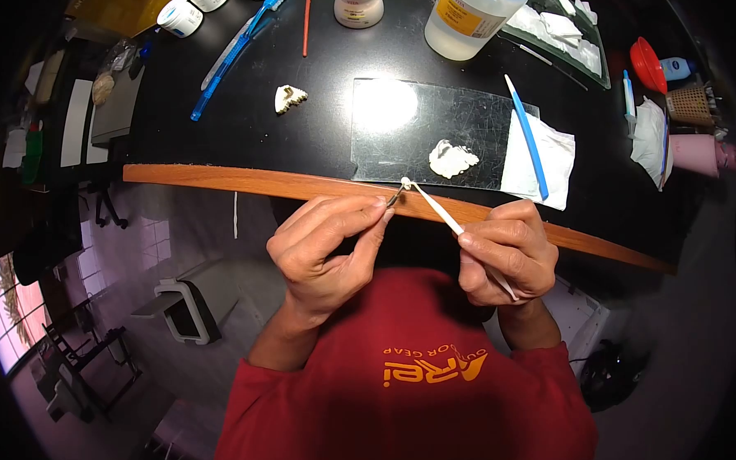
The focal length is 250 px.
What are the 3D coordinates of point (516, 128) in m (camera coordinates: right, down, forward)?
(0.155, -0.108, 0.217)

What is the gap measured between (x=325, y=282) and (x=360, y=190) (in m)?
0.091

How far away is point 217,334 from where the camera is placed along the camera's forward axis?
33.24 inches

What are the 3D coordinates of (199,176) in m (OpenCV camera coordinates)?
(-0.184, -0.061, 0.228)

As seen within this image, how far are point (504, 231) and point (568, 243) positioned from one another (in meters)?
0.160

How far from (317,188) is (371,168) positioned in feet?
0.178

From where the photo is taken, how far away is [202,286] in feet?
3.316

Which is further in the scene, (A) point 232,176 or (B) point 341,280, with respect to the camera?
(A) point 232,176

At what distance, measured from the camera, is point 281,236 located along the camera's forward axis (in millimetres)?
191

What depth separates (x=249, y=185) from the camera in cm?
23.1

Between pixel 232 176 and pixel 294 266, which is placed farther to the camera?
pixel 232 176

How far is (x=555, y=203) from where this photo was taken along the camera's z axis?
0.752ft

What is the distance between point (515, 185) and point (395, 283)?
0.760 ft

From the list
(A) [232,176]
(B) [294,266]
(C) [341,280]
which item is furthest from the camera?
(A) [232,176]

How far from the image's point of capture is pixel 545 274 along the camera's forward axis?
0.164 metres

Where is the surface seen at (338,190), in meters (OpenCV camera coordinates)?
(-0.027, -0.037, 0.234)

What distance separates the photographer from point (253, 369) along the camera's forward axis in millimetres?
294

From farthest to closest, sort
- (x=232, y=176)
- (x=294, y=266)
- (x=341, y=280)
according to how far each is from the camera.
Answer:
(x=232, y=176) > (x=341, y=280) > (x=294, y=266)

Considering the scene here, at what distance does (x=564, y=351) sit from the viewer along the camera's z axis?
279 mm

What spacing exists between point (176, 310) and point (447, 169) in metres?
1.917

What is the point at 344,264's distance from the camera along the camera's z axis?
0.209 metres

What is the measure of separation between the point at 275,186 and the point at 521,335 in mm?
357
